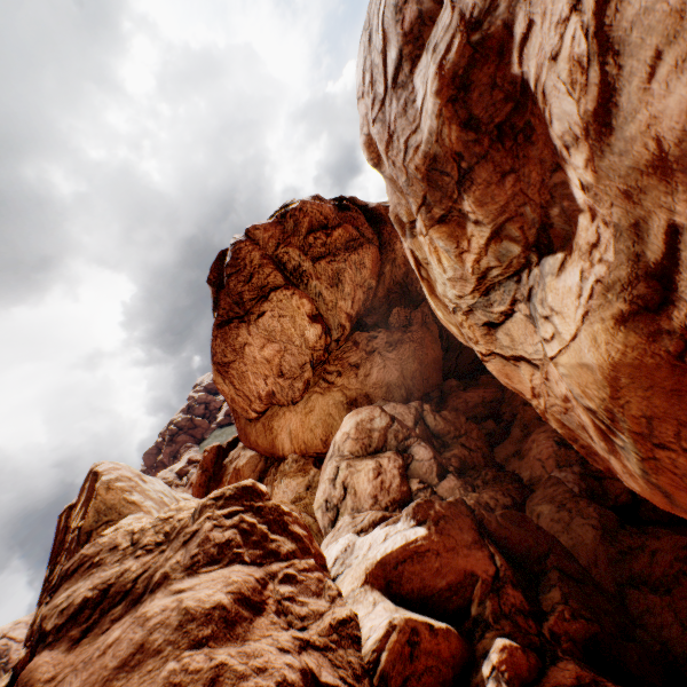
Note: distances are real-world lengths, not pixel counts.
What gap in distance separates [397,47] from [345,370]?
28707 millimetres

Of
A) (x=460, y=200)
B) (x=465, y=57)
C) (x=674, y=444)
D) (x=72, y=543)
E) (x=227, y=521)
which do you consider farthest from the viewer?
(x=72, y=543)

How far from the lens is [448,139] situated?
9.52 m

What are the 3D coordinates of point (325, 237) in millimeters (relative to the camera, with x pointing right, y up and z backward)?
(-1500, 9085, -31165)

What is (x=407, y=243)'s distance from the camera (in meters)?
18.1

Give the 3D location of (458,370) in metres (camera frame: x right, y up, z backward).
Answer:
(12.79, -2.94, -40.70)

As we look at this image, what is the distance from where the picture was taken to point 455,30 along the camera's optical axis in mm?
8085

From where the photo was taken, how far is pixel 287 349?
108 ft

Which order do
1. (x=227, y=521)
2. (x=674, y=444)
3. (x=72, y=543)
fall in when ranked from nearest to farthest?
1. (x=674, y=444)
2. (x=227, y=521)
3. (x=72, y=543)

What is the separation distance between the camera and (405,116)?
37.2ft

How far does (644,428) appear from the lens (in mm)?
7319

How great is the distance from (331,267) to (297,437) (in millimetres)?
16795

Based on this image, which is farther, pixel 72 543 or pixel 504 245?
pixel 72 543

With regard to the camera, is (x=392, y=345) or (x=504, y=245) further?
(x=392, y=345)

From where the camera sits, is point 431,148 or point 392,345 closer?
point 431,148

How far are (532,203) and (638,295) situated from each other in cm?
341

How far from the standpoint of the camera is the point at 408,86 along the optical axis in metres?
11.0

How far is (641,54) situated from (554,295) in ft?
16.9

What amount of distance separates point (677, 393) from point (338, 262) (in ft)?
89.1

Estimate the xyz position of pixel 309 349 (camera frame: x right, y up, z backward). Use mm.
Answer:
(-2990, -524, -32640)

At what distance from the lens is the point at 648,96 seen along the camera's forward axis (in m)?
4.74

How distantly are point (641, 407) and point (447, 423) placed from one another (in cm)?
2593

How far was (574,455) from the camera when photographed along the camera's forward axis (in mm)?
25248
